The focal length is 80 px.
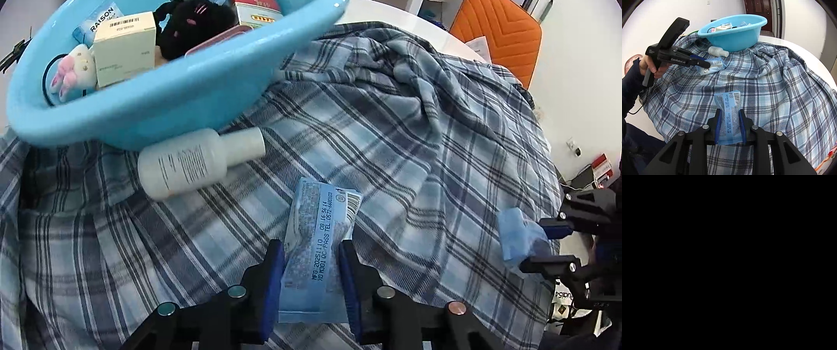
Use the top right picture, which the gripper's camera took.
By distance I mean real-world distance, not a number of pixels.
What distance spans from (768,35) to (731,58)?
3488mm

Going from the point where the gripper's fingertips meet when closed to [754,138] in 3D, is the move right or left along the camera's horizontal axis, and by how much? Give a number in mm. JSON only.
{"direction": "right", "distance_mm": 22}

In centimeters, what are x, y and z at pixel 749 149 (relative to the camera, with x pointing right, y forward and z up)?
(3.3, 10.6, -9.5)

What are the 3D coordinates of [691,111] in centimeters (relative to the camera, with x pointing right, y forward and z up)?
(-8.8, 17.4, -4.9)

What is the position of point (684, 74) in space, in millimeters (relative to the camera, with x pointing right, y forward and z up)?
(-174, 279, 61)

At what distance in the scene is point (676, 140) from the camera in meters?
0.051

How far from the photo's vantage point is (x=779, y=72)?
0.184 m

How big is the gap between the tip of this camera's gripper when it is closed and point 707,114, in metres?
0.060

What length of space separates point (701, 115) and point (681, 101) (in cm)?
8.0

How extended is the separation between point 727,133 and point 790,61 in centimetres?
28.9

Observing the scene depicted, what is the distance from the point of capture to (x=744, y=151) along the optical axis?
0.108 meters

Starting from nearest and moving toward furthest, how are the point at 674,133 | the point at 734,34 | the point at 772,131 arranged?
the point at 772,131 < the point at 674,133 < the point at 734,34

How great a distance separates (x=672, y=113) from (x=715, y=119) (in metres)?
0.144

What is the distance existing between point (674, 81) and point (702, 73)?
106 mm

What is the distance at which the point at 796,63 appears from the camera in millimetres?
177

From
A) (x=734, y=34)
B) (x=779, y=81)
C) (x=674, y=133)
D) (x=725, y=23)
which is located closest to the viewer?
(x=674, y=133)

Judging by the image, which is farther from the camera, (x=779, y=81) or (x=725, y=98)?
(x=779, y=81)

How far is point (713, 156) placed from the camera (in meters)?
0.109

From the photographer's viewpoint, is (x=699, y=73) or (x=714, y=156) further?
(x=699, y=73)

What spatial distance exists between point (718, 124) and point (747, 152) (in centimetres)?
7.7

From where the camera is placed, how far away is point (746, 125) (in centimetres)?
7.9

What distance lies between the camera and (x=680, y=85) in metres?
0.244

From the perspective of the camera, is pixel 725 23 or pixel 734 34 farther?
pixel 725 23

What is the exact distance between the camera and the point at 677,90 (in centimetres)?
22.9

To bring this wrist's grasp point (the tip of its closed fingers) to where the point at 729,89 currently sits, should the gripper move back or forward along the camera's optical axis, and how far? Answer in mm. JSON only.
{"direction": "forward", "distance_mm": 61}

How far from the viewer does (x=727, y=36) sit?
22.5cm

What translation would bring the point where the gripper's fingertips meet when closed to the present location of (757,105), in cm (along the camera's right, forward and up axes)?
(5.7, 2.9, 0.6)
